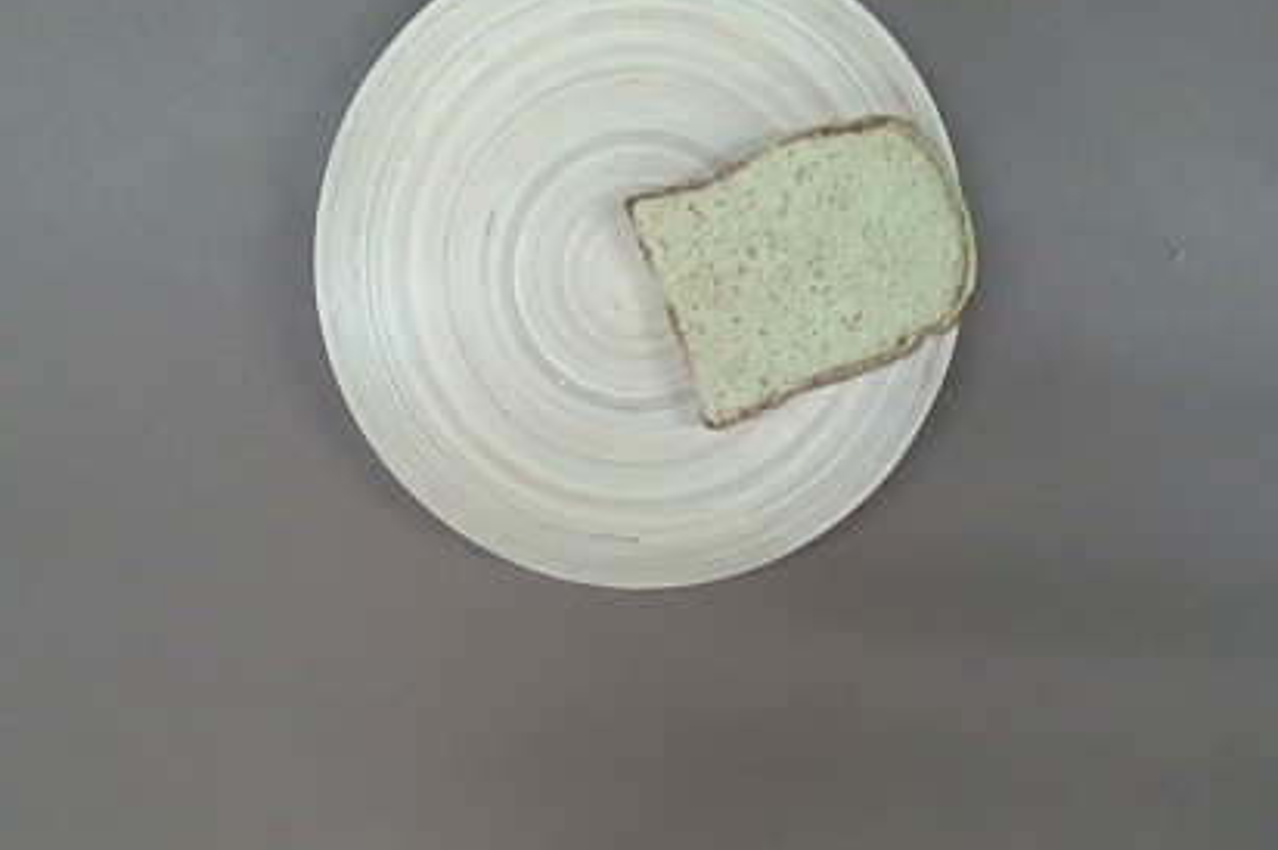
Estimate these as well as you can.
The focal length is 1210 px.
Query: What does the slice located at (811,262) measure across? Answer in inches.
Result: Best guess: 5.5 in.
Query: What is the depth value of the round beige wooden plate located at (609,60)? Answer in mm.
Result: I'd say 552 mm.
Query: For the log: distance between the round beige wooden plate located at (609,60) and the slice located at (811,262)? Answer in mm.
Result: Estimated: 131 mm.
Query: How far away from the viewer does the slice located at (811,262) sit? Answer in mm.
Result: That's 551 mm.
